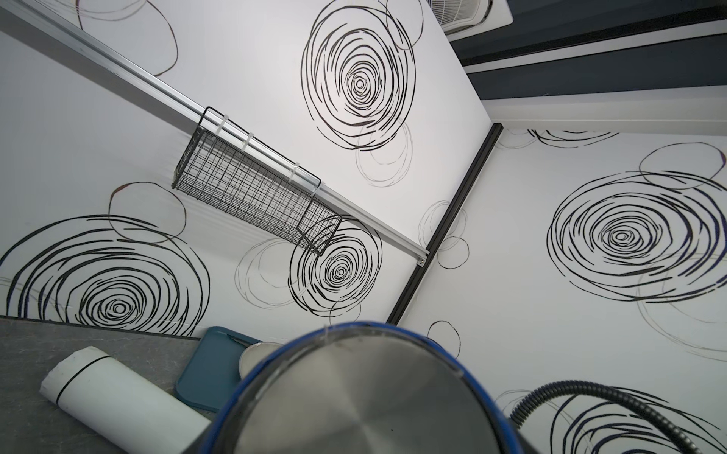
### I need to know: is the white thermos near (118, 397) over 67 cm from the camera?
no

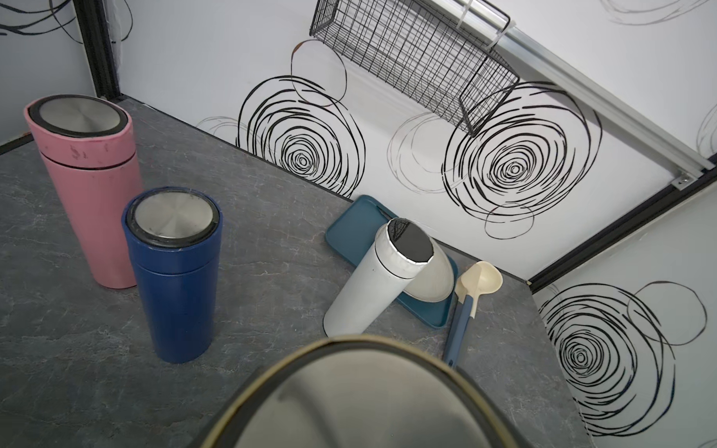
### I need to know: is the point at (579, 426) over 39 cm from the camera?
yes

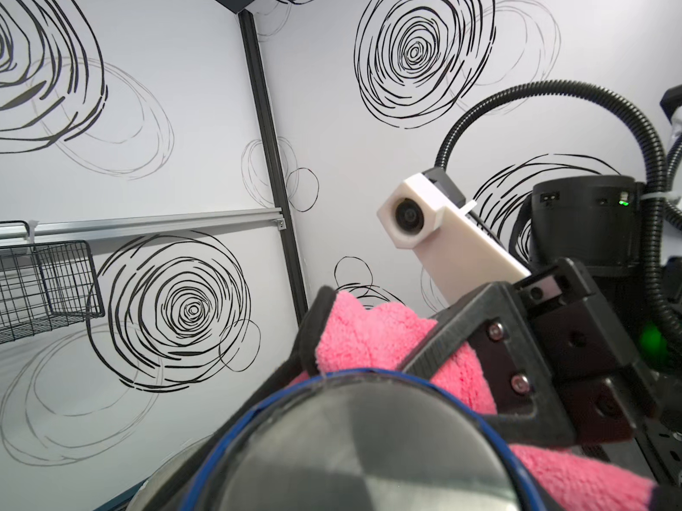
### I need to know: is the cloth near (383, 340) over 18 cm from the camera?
no

